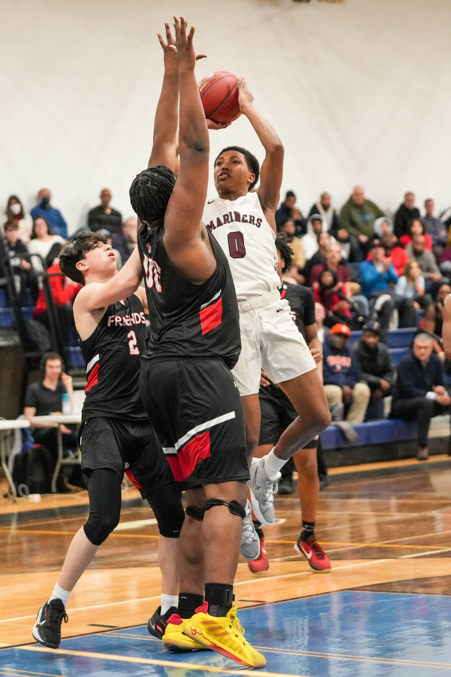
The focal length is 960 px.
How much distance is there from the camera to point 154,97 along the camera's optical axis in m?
15.4

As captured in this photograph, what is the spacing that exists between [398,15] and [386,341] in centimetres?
823

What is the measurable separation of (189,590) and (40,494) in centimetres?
602

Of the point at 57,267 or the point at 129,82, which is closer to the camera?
the point at 57,267

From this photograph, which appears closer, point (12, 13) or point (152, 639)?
point (152, 639)

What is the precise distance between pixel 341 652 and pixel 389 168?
15281 millimetres

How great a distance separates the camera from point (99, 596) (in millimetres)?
5113

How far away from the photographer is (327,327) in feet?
39.3

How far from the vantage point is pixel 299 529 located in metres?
7.15

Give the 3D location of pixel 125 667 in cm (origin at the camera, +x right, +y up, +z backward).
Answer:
(-38, -126, -365)

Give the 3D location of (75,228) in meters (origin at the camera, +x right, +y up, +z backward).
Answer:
(-2.25, 1.65, -14.32)

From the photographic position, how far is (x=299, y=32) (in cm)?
1689

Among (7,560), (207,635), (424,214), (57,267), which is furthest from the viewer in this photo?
(424,214)

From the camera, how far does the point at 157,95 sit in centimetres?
1541

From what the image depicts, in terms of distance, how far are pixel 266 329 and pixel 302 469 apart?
143cm

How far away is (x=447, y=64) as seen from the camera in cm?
1884

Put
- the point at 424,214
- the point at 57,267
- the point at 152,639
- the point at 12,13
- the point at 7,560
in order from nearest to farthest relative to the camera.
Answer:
the point at 152,639
the point at 7,560
the point at 57,267
the point at 12,13
the point at 424,214

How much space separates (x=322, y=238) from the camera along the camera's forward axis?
48.2 ft

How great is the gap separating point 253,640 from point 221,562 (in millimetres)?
615

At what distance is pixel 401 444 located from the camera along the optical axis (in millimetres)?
11484

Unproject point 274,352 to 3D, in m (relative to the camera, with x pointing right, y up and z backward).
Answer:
(0.24, -0.07, -4.71)

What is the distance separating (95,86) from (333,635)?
40.1 ft
